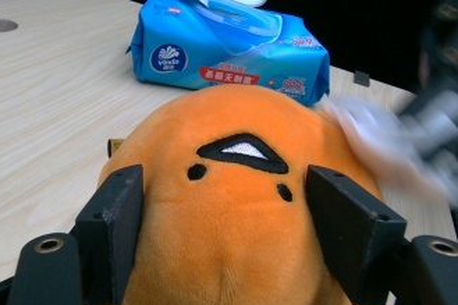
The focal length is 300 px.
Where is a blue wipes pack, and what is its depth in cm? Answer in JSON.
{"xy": [215, 42], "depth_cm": 28.1}
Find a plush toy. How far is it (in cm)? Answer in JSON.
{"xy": [231, 276], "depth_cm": 7.5}
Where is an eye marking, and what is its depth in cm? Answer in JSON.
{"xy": [241, 149], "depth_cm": 9.2}
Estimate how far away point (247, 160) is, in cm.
9.0
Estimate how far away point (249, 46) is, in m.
0.28
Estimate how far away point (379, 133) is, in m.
0.11
